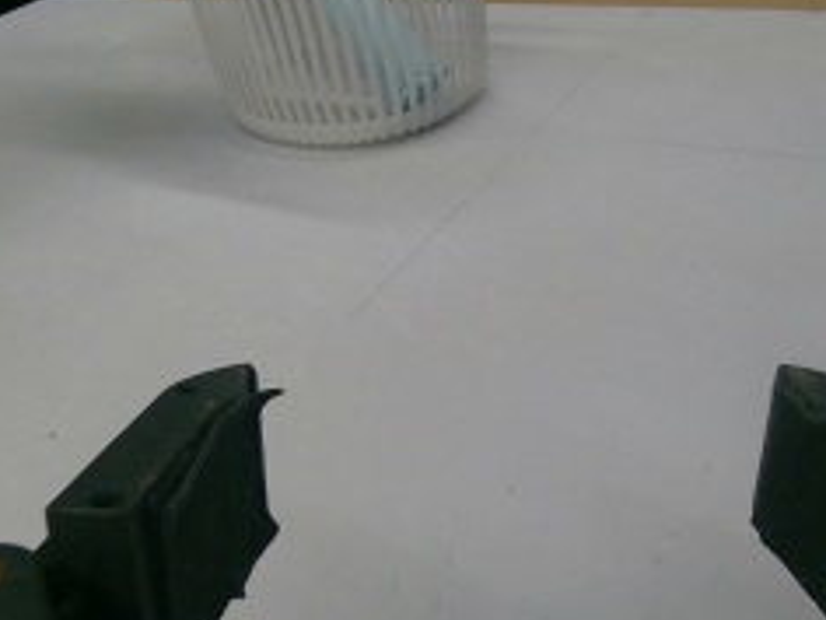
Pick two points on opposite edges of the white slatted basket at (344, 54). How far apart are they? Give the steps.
Real size ≈ 11.7 cm
Edge pixels: (211, 61), (484, 61)
Size in pixels = 484 − 211 = 273 px
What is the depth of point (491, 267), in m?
0.244
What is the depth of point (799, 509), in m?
0.093
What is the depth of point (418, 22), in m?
0.297
